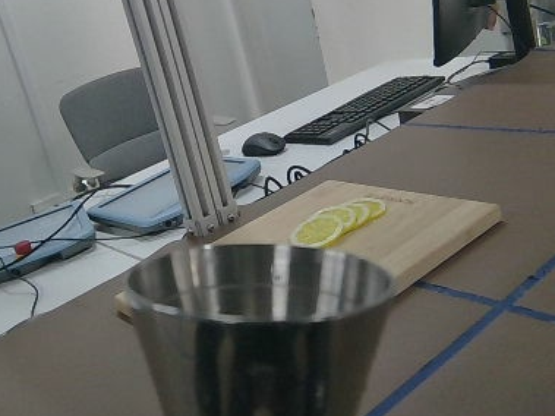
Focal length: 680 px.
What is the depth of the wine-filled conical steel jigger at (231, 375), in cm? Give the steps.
Physical span ≈ 6.0 cm
Endpoints: (153, 375), (365, 375)
Apparent span = 365 − 153 = 212 px
Distance from the camera = focal length × physical span / apparent span = 680 × 6.0 / 212 = 19.2 cm
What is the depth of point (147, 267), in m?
0.221
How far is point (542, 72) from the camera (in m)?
1.155
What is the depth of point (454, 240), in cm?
64.7
